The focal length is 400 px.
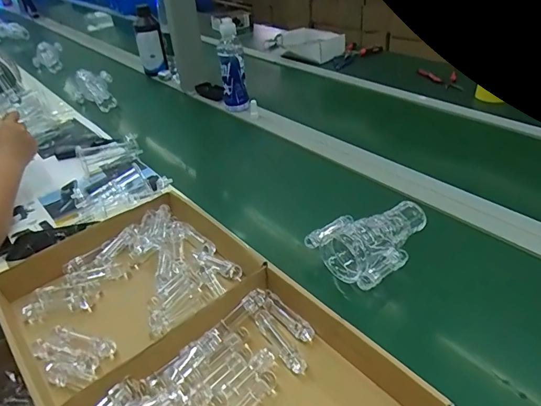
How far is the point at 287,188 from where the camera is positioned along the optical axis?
1833 mm

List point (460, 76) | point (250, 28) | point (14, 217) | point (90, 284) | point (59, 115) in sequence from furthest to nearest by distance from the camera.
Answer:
point (250, 28) > point (460, 76) > point (59, 115) > point (14, 217) > point (90, 284)

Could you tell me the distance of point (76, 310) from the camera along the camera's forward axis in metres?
0.569

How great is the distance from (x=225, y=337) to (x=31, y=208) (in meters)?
0.550

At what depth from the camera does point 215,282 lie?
602 millimetres

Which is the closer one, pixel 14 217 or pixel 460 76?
pixel 14 217

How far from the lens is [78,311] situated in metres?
0.570

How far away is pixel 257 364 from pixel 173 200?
13.60 inches

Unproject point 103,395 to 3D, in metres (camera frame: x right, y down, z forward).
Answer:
(-0.181, 0.208, 0.437)

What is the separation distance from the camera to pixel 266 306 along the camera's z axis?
1.786 feet

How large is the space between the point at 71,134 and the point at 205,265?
75.6 centimetres

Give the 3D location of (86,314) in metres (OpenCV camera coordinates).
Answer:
(-0.263, 0.159, 0.578)

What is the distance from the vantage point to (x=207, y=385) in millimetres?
459

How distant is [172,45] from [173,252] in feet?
2.947

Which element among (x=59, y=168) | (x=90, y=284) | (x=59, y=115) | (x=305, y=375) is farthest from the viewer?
(x=59, y=115)

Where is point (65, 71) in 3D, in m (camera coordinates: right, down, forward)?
(-0.910, -0.584, 1.798)

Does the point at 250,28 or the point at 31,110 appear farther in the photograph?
the point at 250,28

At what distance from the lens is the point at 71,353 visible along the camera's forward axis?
1.670 feet

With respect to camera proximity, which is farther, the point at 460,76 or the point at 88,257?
the point at 460,76

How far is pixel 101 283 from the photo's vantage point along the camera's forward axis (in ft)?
2.010

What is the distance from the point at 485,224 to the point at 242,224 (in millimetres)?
1182

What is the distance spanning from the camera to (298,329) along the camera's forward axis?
0.506 meters

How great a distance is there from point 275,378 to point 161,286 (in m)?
0.218
